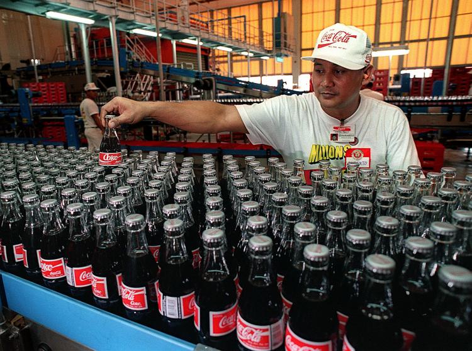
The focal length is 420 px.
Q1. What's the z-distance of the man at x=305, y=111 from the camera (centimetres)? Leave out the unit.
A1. 146.5

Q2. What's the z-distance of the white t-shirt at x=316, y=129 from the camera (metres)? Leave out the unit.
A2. 1.446

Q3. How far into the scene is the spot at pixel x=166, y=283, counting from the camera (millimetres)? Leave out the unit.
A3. 845

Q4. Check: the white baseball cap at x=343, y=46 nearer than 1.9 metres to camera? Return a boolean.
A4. true

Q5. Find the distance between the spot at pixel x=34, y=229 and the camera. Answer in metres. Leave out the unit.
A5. 1.003

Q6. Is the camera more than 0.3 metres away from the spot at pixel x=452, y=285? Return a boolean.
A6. true

